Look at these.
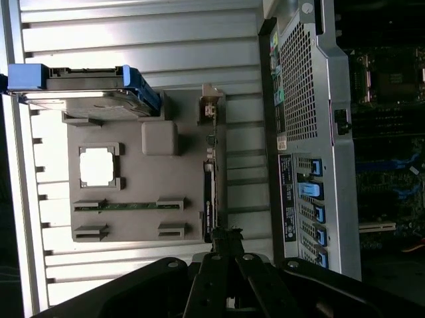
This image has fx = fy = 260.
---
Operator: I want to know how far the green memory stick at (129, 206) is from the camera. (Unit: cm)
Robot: 34.2 centimetres
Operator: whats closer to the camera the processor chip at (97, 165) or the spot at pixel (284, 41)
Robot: the spot at pixel (284, 41)
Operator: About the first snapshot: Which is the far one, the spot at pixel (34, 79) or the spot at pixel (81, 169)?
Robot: the spot at pixel (81, 169)
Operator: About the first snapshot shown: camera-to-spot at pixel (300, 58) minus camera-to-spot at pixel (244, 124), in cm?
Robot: -11.9 centimetres
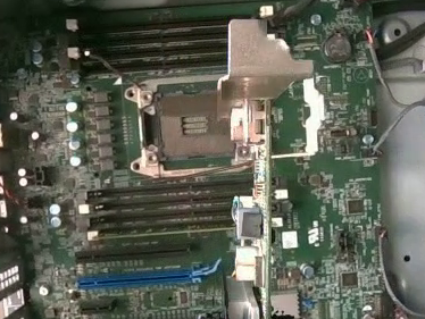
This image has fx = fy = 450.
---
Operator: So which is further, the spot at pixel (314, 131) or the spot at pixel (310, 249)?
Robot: the spot at pixel (310, 249)
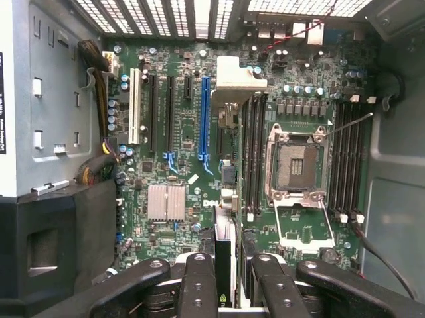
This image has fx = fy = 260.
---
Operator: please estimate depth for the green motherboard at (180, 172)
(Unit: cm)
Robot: 31.8 centimetres
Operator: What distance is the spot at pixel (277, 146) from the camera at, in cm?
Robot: 31.8 centimetres
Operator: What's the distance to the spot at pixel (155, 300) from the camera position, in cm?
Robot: 9.5 centimetres
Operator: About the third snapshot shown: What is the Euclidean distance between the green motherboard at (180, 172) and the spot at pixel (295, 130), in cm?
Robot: 15.0 centimetres
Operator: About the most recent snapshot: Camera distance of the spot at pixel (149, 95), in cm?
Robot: 30.6 centimetres
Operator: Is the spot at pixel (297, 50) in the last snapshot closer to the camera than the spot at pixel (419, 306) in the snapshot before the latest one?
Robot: yes
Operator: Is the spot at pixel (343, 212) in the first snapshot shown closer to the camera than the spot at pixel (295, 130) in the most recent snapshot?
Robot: yes
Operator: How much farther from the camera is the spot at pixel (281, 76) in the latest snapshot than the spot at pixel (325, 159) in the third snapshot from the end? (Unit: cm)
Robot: 10.0 centimetres
